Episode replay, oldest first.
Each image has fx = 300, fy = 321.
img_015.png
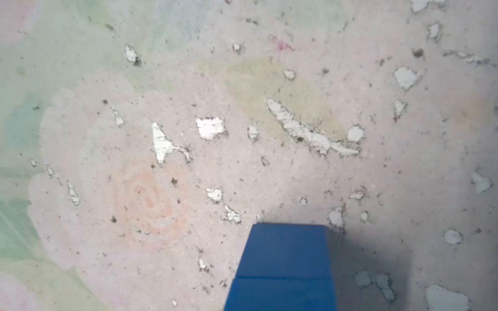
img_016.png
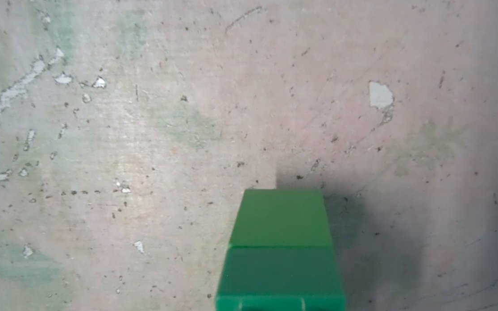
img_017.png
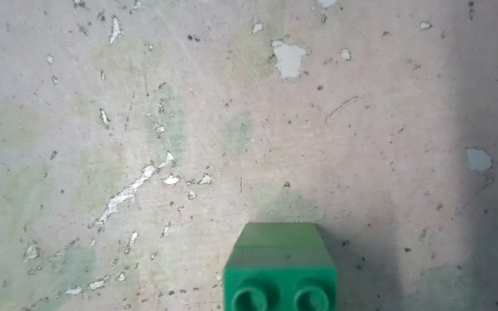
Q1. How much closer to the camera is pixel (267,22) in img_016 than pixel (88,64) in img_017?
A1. 2.2 cm.

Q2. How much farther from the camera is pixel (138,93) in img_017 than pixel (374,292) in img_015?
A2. 2.2 cm.

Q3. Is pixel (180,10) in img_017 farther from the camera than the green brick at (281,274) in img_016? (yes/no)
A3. Yes.

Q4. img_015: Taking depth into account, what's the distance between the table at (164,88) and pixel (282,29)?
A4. 5.2 cm.

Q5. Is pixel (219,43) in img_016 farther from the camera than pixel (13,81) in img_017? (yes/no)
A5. No.

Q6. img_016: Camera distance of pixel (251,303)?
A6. 7.2 cm.

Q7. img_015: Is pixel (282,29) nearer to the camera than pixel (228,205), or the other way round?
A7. Pixel (282,29).

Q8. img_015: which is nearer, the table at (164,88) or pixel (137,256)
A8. The table at (164,88).

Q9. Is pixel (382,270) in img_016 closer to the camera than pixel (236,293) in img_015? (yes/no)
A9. No.

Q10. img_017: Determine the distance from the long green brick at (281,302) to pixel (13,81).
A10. 16.0 cm.

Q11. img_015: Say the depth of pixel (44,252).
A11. 16.4 cm.

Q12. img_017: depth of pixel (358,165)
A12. 13.4 cm.

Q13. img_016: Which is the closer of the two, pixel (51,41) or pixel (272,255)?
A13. Pixel (272,255).

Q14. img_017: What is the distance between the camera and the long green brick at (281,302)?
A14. 7.6 cm.

